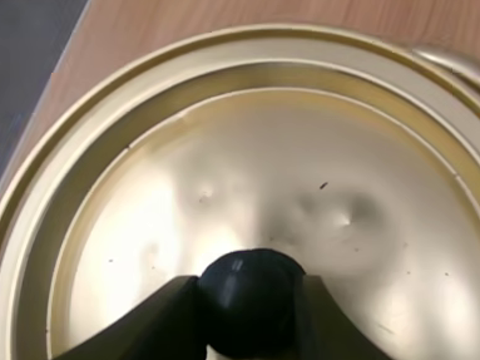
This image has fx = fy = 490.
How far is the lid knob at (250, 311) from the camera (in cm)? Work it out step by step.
Actual size ≈ 2.6 cm
Opposite edges: (250, 250), (250, 358)
Size in the image = 358 − 250 = 108 px
Depth = focal length × actual size / size in the image = 490 × 2.6 / 108 = 11.8 cm
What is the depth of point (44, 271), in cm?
14.1
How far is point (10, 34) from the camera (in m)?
1.322
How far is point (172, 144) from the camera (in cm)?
14.9
